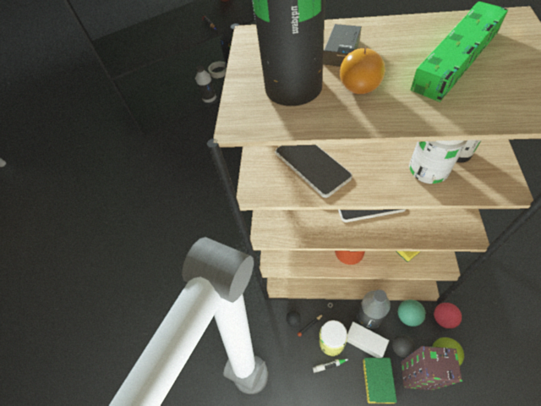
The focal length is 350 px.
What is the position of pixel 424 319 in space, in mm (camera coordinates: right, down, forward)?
(435, 328, 981)

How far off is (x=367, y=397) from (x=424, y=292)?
0.336 m

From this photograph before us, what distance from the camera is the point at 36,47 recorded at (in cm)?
196.9

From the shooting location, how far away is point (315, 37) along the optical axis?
431mm

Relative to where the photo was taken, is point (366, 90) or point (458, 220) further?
point (458, 220)

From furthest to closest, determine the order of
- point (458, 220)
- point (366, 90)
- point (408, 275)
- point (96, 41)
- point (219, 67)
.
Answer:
1. point (219, 67)
2. point (96, 41)
3. point (408, 275)
4. point (458, 220)
5. point (366, 90)

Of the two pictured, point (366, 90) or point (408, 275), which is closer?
point (366, 90)

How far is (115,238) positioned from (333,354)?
824 millimetres

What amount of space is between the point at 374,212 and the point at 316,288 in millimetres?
375

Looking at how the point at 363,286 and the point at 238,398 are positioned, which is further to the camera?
the point at 363,286

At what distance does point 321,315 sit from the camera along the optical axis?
1.008m

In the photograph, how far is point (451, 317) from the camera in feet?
3.008

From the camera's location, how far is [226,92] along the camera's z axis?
0.539m

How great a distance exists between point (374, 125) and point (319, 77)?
0.338ft

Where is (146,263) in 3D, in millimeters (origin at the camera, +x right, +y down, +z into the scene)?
(-415, 202, 1164)

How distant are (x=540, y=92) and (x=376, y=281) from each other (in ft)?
2.267

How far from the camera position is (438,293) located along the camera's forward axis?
39.69 inches

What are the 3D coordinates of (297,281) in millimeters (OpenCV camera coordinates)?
(82, 241, 1070)

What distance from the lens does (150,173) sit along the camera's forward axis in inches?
54.15

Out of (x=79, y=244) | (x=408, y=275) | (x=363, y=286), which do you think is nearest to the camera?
(x=408, y=275)

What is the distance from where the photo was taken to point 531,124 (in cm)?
44.5

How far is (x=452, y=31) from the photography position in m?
0.504

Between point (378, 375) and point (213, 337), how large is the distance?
1.514 feet
